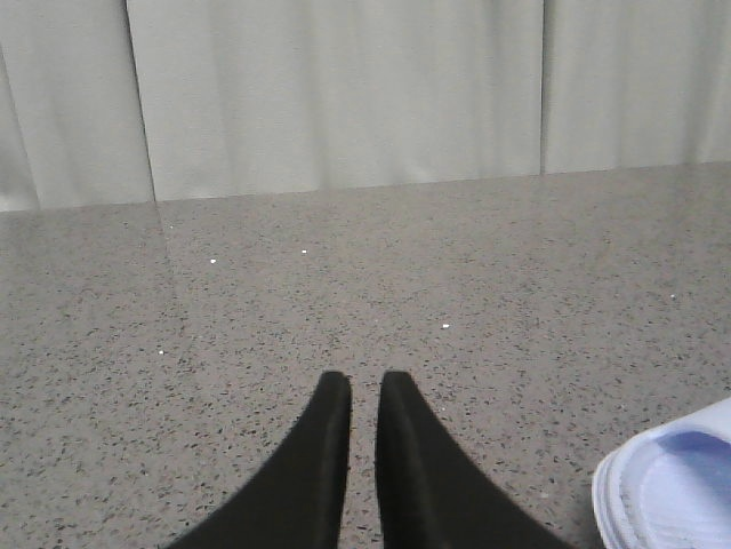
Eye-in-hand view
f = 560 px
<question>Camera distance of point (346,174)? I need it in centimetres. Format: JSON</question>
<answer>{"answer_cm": 62.9}</answer>
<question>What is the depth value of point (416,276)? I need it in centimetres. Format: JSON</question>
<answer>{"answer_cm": 41.2}</answer>
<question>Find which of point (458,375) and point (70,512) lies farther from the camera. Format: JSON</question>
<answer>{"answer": "point (458,375)"}</answer>
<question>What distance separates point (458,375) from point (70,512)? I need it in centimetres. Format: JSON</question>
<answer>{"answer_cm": 18.1}</answer>
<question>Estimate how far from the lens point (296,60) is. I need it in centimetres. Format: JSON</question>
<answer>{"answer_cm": 58.3}</answer>
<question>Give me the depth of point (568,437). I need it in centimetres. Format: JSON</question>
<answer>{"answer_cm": 24.4}</answer>
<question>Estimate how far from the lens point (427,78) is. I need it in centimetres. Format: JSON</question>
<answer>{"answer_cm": 60.0}</answer>
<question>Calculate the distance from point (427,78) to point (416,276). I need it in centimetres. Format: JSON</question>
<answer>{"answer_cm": 27.8}</answer>
